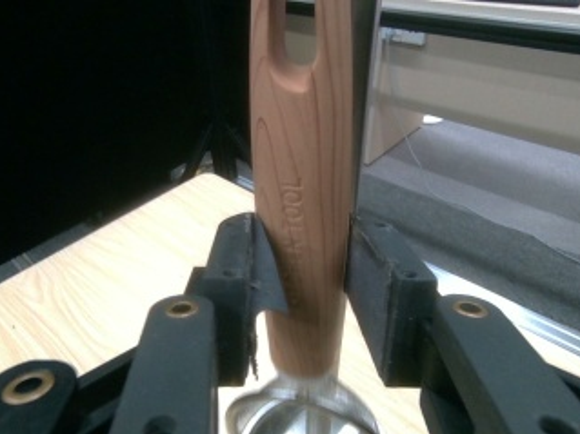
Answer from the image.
point (x=80, y=204) depth (metres): 1.2
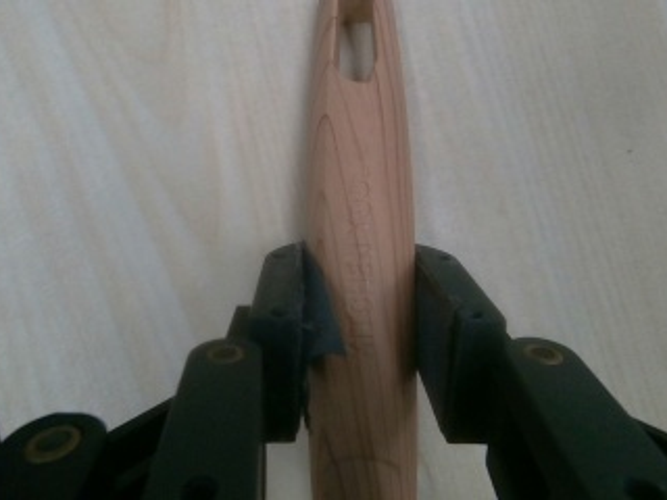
point (x=632, y=86) depth (metres): 0.1
